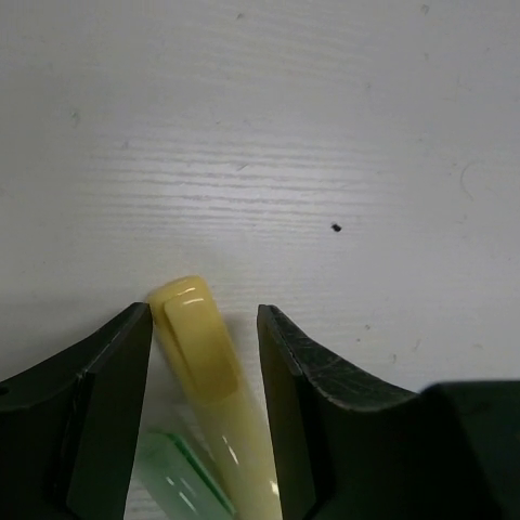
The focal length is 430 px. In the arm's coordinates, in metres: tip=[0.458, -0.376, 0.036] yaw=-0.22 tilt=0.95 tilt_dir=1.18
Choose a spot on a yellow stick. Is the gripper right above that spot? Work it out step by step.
Yellow stick: pixel (200, 359)
Where the gripper would land: (198, 310)
Error right in the image ≈ 0.001 m
Error up in the image ≈ -0.017 m
Image right, in the arm's axes = (cos(yaw), sin(yaw)) = (cos(-0.22), sin(-0.22)) = (0.976, -0.218)
Image up, in the arm's axes = (-sin(yaw), cos(yaw)) = (0.218, 0.976)
Move = error right × image right + error up × image up = 0.001 × (0.976, -0.218) + (-0.017) × (0.218, 0.976) = (-0.003, -0.017) m
New position = tip + move = (0.458, -0.376) + (-0.003, -0.017) = (0.455, -0.393) m
Distance to move = √((-0.003)² + (-0.017)²) = 0.017 m
Lined up (within 0.02 m)? 0.017 < 0.02, so yes
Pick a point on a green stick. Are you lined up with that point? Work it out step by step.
Green stick: pixel (185, 489)
Where the gripper would land: (198, 310)
Error right in the image ≈ -0.004 m
Error up in the image ≈ -0.068 m
Image right, in the arm's axes = (cos(yaw), sin(yaw)) = (cos(-0.22), sin(-0.22)) = (0.976, -0.218)
Image up, in the arm's axes = (-sin(yaw), cos(yaw)) = (0.218, 0.976)
Move = error right × image right + error up × image up = -0.004 × (0.976, -0.218) + (-0.068) × (0.218, 0.976) = (-0.019, -0.065) m
New position = tip + move = (0.458, -0.376) + (-0.019, -0.065) = (0.439, -0.441) m
Distance to move = √((-0.019)² + (-0.065)²) = 0.068 m
Lined up (within 0.02 m)? 0.068 ≥ 0.02, so no
